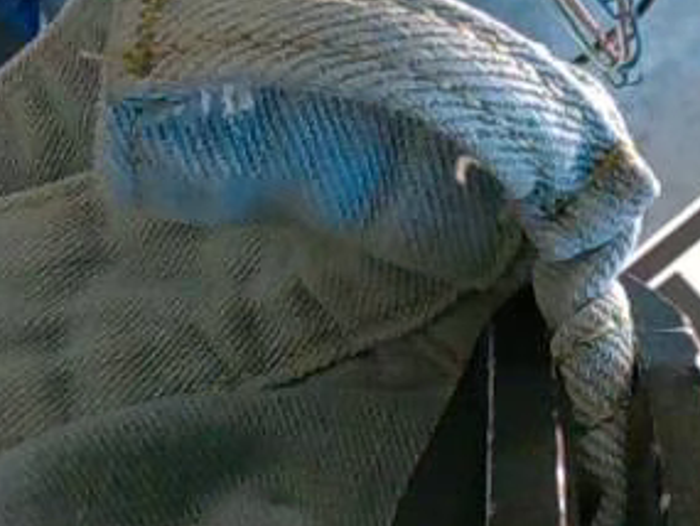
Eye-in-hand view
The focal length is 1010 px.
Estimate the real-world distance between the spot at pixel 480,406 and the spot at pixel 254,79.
3.2 cm
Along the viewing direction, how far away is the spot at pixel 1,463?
10.9 cm
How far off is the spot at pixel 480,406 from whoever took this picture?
8.1 cm
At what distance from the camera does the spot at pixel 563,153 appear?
8.1 cm
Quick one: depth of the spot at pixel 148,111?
9.1 cm
